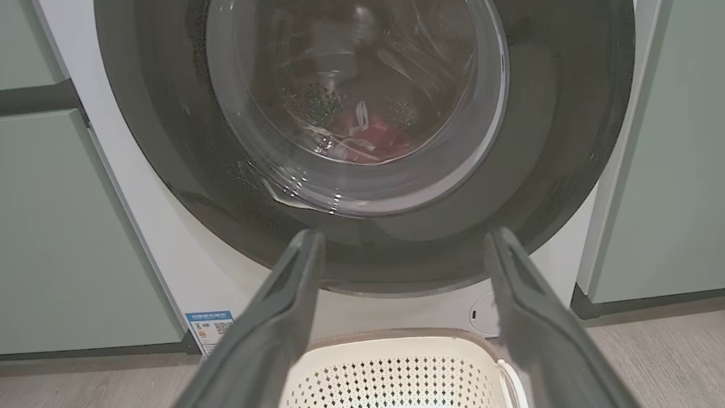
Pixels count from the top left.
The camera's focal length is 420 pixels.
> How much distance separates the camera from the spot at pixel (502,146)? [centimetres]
43.1cm.
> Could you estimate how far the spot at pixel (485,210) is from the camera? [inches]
Roughly 18.6in from the viewpoint.
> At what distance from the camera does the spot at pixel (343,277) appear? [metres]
Looks like 0.535m.
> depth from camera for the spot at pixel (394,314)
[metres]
Depth: 0.650m.
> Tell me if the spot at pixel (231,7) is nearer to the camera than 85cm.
Yes
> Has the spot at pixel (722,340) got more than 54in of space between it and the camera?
No
